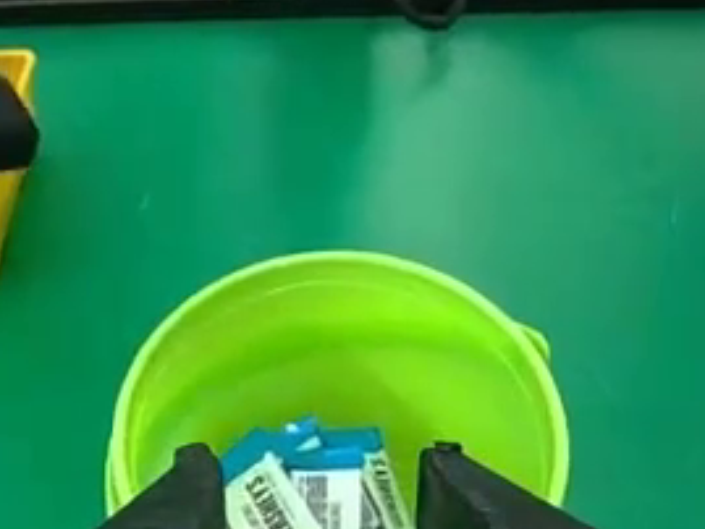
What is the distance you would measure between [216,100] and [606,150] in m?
0.245

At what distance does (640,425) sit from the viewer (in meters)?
0.413

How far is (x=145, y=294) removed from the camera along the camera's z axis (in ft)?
1.485

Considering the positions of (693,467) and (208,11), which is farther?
(208,11)

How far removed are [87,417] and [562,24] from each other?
0.425 metres

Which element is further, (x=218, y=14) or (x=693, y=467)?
(x=218, y=14)

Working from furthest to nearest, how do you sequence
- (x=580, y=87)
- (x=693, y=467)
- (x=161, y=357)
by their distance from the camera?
(x=580, y=87) > (x=693, y=467) > (x=161, y=357)

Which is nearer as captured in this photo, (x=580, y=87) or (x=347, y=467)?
(x=347, y=467)

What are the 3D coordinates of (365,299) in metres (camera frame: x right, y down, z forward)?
(0.004, 0.014, 0.337)

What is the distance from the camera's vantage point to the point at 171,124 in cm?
54.4

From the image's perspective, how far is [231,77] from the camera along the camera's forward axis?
0.576m

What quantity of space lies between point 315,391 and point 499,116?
263 millimetres

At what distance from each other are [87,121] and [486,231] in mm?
262

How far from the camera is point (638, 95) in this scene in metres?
0.575

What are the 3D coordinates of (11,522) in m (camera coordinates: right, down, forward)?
(-0.155, 0.117, 0.362)

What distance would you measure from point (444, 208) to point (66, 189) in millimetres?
224

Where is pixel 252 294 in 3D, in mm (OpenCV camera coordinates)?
(-39, 12, 324)

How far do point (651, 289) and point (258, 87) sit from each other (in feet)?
0.900

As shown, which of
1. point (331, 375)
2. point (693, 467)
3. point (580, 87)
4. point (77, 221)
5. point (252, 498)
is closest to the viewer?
point (252, 498)

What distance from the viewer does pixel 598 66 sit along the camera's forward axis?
1.945ft

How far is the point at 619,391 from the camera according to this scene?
42.5cm

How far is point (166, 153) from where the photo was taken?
526 mm

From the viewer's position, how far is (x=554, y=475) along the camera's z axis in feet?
0.856
